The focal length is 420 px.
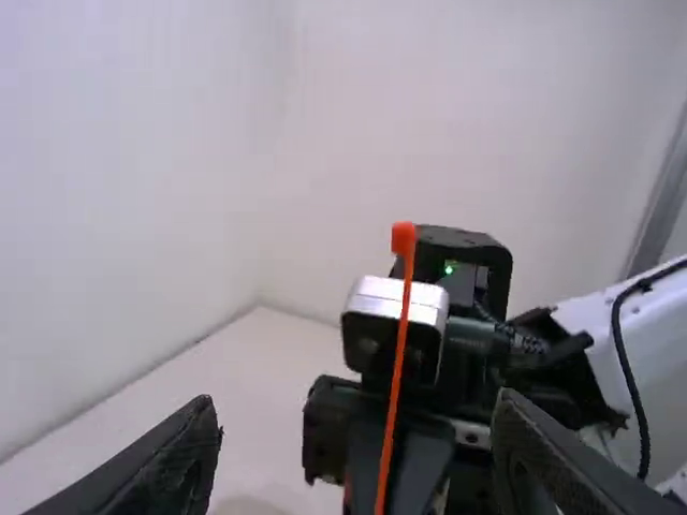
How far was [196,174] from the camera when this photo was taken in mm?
749

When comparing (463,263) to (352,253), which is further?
(352,253)

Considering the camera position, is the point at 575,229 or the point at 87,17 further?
the point at 575,229

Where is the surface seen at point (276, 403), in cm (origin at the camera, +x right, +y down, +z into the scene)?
(-13.0, 24.3, 71.4)

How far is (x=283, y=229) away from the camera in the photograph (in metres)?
1.029

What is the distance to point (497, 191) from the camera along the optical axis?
0.858m

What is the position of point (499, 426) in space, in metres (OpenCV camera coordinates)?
(0.032, 0.036, 0.090)

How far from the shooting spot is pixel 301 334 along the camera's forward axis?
3.220ft

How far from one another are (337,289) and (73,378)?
0.573 m

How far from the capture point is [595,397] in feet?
0.875

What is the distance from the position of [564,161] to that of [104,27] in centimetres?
78.1

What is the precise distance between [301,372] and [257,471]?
269mm

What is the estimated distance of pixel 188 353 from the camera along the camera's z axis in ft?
2.664

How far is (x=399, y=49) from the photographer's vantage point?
2.783ft

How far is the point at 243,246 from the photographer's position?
0.957m

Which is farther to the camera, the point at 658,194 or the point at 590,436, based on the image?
the point at 658,194

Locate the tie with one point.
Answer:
(399, 342)

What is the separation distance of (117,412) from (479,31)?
2.990ft
